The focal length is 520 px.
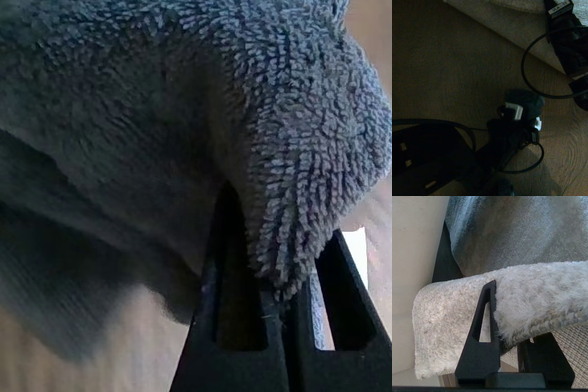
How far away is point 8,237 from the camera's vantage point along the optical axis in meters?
0.187

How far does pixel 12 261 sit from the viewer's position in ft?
0.629

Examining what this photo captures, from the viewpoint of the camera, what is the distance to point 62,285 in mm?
207

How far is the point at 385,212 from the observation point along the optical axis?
35.3 centimetres

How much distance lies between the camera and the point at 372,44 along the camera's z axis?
0.289 m

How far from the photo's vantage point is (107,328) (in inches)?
9.12
